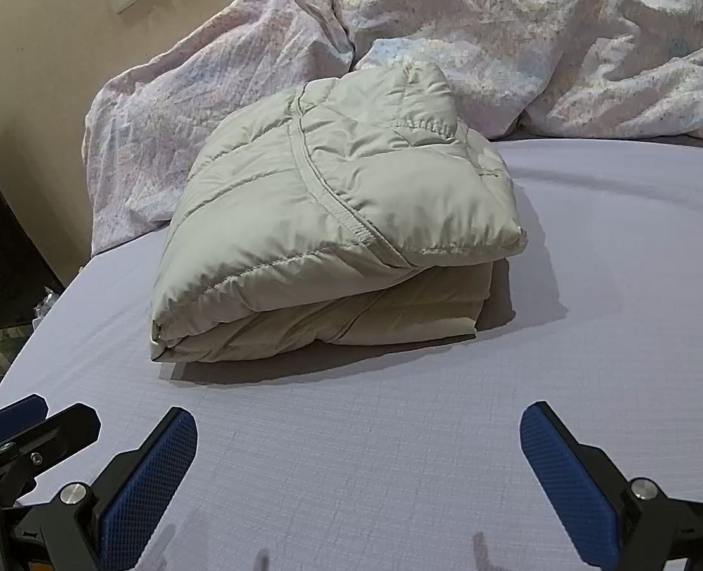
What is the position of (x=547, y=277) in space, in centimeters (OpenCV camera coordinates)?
(14.9, -0.7, 27.2)

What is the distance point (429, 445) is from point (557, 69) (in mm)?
462

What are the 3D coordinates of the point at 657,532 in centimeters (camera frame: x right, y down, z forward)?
(5.5, 4.4, 4.3)

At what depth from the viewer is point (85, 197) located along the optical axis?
35.34 inches

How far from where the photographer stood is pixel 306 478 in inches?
8.30

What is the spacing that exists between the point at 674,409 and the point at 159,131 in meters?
0.713

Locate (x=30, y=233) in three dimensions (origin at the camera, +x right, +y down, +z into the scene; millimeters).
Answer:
(-1155, -195, 1046)

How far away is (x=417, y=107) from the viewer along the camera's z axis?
29.1 centimetres

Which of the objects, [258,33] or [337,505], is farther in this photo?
[258,33]

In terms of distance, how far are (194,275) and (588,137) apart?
1.571 ft

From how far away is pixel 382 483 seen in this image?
0.642ft

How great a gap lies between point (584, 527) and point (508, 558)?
11.5 centimetres

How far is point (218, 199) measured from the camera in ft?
0.951

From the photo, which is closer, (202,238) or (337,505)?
(337,505)

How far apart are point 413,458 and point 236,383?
0.500 feet

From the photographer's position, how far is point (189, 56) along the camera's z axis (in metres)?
0.524

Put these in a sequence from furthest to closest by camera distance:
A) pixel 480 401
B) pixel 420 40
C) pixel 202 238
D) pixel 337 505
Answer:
pixel 420 40 > pixel 202 238 > pixel 480 401 > pixel 337 505

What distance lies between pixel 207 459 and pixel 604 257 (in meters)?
0.336

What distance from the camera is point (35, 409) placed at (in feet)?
0.613

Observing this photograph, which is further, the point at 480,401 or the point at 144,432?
the point at 144,432

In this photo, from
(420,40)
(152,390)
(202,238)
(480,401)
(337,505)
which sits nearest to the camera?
(337,505)

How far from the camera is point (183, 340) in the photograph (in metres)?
0.291

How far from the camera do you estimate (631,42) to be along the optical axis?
1.072 feet
